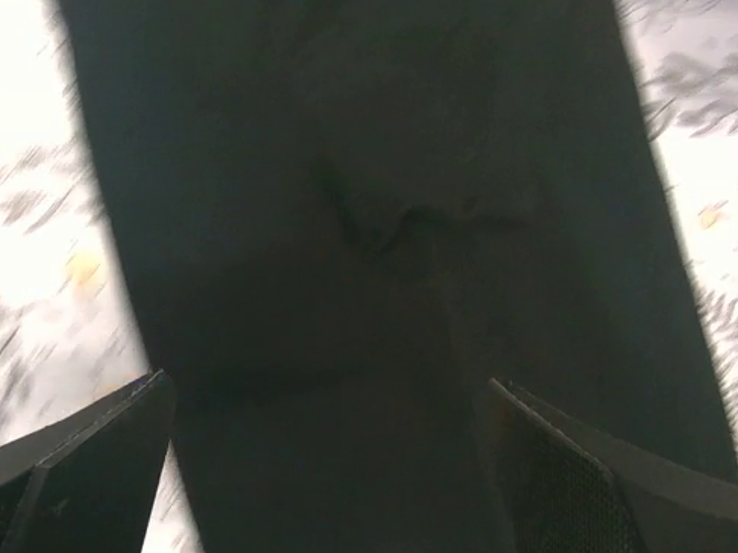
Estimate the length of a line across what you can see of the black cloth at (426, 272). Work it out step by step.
Actual size ≈ 22.6 cm
Endpoints: (147, 350), (666, 207)
Size in pixels = √((666 − 147)² + (350 − 207)²) = 538 px
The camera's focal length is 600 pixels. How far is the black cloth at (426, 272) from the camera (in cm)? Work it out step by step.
Depth = focal length × actual size / size in pixels = 600 × 22.6 / 538 = 25.2 cm
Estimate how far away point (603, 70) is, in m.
0.24
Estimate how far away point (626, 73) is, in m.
0.25
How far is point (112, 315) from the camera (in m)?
0.24
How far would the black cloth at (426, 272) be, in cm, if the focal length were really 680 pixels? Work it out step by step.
Depth = focal length × actual size / size in pixels = 680 × 22.6 / 538 = 28.6 cm
